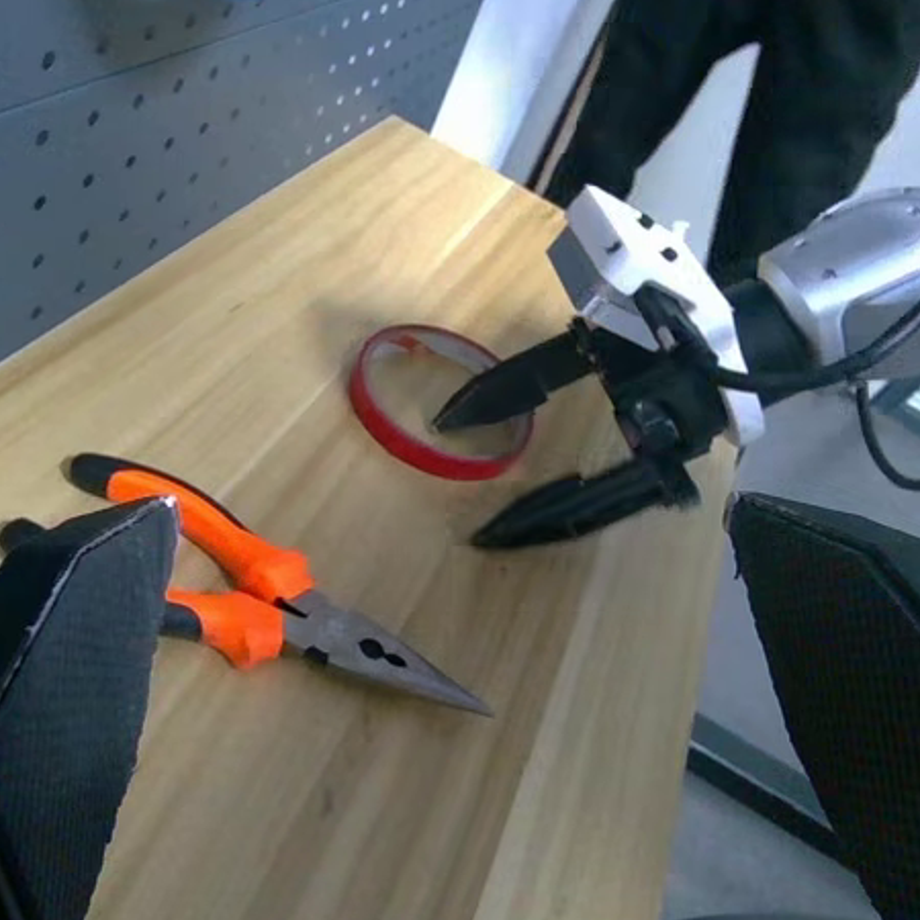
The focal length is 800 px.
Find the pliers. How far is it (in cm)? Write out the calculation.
Pixel: (272, 612)
Opposite edges: (232, 663), (300, 555)
Apparent size = sqrt((300 - 232)^2 + (663 - 555)^2) = 128 px
True size: about 4.2 cm
Distance from the camera = focal length * true size / apparent size = 800 * 4.2 / 128 = 26.2 cm
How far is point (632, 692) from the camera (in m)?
0.289
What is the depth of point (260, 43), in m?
0.342
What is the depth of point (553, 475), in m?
0.357
